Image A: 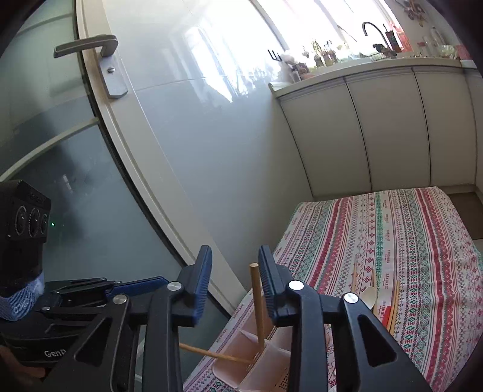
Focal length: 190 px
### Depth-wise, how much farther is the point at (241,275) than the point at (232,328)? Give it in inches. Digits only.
10.7

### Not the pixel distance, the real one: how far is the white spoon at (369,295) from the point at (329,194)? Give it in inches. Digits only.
35.2

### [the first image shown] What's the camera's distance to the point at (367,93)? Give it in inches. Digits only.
23.5

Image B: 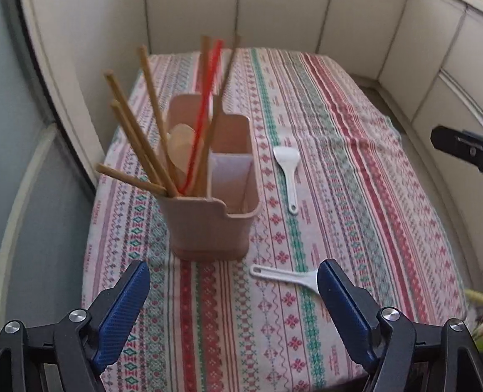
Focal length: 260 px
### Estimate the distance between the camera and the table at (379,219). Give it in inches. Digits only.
14.8

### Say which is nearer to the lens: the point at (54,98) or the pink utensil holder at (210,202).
pink utensil holder at (210,202)

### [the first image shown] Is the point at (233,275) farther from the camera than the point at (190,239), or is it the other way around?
point at (233,275)

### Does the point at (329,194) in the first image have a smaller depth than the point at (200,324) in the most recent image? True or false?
false

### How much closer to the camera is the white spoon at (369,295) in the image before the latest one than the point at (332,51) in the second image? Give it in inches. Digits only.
31.4

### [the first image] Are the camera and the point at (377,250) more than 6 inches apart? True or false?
true

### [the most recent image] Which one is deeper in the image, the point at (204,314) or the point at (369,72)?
point at (369,72)

